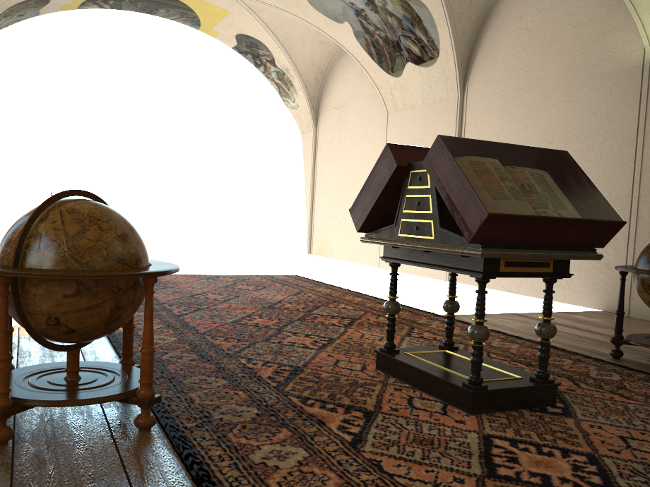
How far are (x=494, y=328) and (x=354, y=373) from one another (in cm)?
348

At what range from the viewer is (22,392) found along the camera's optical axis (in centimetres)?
362

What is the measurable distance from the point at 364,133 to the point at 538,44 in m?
6.79

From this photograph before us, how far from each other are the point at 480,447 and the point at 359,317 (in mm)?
4674

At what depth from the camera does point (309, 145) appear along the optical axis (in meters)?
21.6

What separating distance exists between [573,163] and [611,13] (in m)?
7.27

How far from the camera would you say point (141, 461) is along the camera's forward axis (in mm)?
3308

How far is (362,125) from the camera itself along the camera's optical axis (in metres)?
18.4

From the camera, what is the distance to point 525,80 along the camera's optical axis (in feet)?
40.8

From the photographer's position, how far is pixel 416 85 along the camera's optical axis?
607 inches

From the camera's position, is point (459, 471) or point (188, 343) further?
point (188, 343)

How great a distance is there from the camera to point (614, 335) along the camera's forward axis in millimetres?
6670

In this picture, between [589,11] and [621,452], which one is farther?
[589,11]

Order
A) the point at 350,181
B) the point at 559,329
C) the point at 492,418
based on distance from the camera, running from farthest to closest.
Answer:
the point at 350,181 > the point at 559,329 > the point at 492,418

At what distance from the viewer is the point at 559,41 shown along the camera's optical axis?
11.7 meters

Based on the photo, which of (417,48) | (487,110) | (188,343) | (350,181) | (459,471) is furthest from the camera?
(350,181)

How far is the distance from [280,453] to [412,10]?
12.4 m

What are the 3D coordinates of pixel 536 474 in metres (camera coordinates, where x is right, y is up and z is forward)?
(1.14, -1.25, 3.36)

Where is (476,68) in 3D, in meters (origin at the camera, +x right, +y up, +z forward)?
(3.31, 3.84, 13.80)

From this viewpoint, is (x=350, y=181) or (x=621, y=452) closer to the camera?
(x=621, y=452)

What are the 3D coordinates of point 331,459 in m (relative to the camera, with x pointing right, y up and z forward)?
(0.04, -1.19, 3.42)

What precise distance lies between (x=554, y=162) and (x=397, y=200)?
1261mm

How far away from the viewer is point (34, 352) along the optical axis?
18.3 feet
